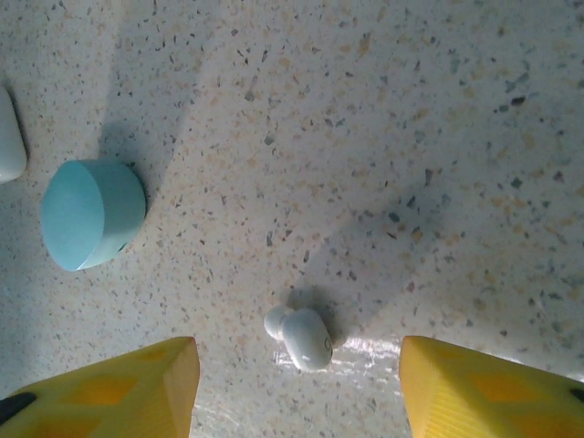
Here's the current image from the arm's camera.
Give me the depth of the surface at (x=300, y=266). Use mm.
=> 129
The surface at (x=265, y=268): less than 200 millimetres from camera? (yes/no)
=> yes
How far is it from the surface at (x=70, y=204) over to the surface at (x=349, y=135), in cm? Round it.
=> 12
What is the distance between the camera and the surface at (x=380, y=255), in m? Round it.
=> 0.11
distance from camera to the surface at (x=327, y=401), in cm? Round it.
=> 13
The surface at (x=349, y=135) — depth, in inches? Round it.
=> 4
